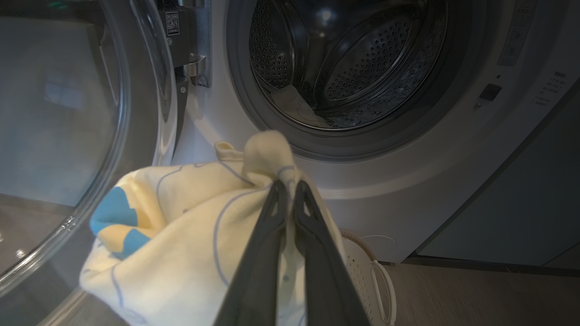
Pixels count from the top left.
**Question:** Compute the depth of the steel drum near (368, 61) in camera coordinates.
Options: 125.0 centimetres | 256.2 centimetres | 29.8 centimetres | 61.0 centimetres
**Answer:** 61.0 centimetres

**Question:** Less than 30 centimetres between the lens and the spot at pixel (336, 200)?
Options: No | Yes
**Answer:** No

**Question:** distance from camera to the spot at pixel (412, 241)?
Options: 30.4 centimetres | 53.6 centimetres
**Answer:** 53.6 centimetres

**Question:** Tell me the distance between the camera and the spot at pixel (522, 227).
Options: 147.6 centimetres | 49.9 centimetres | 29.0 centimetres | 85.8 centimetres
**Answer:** 49.9 centimetres

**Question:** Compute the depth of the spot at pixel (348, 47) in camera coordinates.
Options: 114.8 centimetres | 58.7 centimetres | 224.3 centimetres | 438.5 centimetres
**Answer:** 58.7 centimetres

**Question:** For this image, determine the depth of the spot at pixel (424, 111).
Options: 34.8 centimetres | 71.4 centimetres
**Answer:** 34.8 centimetres

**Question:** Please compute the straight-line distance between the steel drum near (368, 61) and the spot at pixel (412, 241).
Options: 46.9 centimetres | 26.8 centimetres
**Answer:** 46.9 centimetres

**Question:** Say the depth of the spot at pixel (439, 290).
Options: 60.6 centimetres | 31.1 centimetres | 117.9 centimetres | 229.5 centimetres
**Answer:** 60.6 centimetres

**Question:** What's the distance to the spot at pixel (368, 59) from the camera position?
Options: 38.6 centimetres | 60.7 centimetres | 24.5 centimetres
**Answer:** 60.7 centimetres

